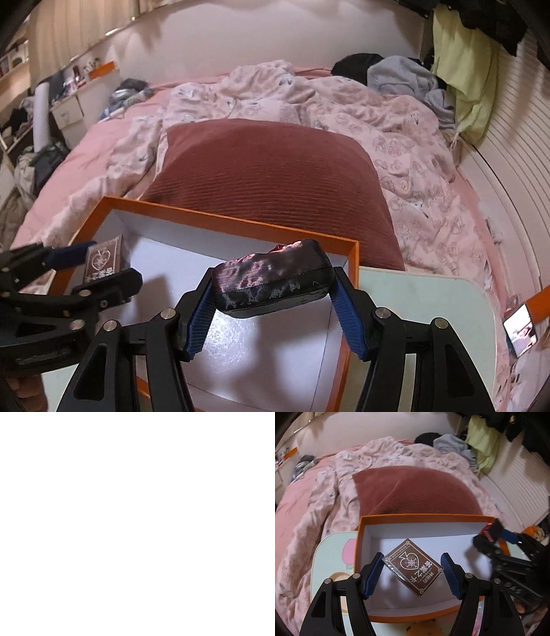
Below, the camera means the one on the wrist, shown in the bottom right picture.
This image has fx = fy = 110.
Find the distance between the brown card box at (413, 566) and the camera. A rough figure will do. Roughly 10 cm.
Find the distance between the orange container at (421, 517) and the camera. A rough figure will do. Roughly 14 cm.
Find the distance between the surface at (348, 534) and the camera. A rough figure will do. Roughly 18 cm.
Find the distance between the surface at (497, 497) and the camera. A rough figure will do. Roughly 58 cm.
